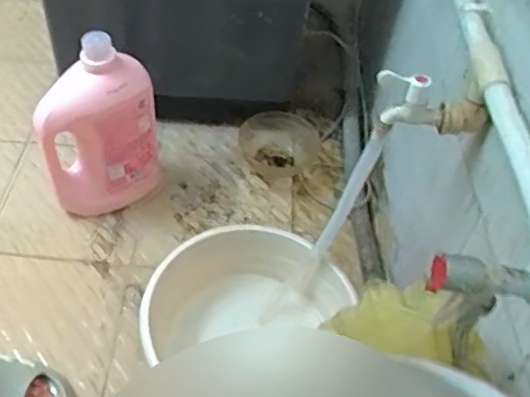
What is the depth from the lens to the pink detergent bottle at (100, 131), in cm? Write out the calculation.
Opposite edges: (96, 30), (96, 215)
Physical size parallel to the image plane ≈ 35.8 cm
Apparent size = 215 − 30 = 185 px
Focal length ≈ 590 px
Depth = focal length × physical size / apparent size = 590 × 35.8 / 185 = 114.2 cm
